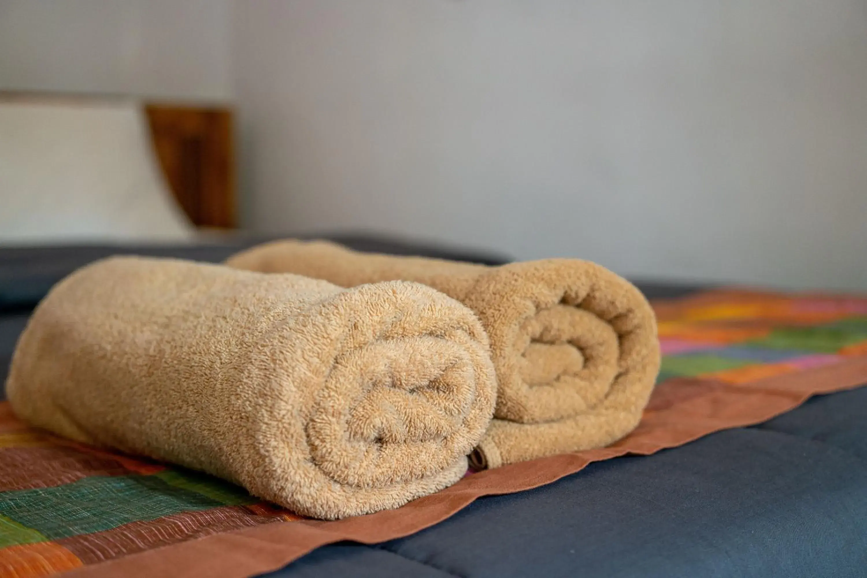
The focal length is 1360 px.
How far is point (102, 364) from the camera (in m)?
0.975
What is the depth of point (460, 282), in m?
0.973
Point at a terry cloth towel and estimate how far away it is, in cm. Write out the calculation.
Pixel: (264, 379)
Opposite edges: (17, 347), (492, 410)
Span in the image = √((492 − 17)² + (410 − 347)²) = 479 px
Real span ≈ 31.0 cm
Distance = focal length × real span ÷ span in the image = 1360 × 31.0 ÷ 479 = 88.0 cm
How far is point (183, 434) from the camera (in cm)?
89.4
